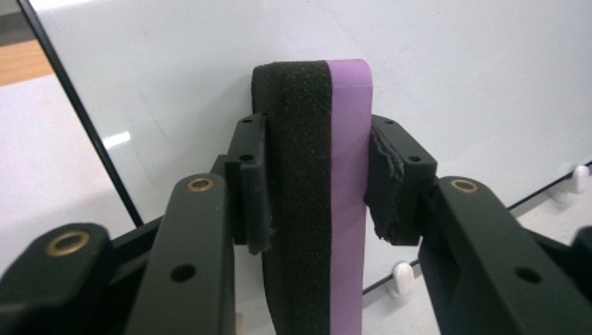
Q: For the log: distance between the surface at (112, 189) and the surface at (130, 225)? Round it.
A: 4 centimeters
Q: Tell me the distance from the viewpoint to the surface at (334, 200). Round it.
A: 10 centimeters
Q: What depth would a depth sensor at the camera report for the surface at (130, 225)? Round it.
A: 22 centimeters
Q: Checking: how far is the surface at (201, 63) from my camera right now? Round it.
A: 11 centimeters
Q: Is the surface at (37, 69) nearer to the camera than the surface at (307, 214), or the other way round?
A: the surface at (307, 214)
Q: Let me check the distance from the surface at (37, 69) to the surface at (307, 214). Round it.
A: 33 centimeters
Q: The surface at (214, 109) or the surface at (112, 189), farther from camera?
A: the surface at (112, 189)
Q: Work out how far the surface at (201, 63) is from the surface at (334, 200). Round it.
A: 7 centimeters
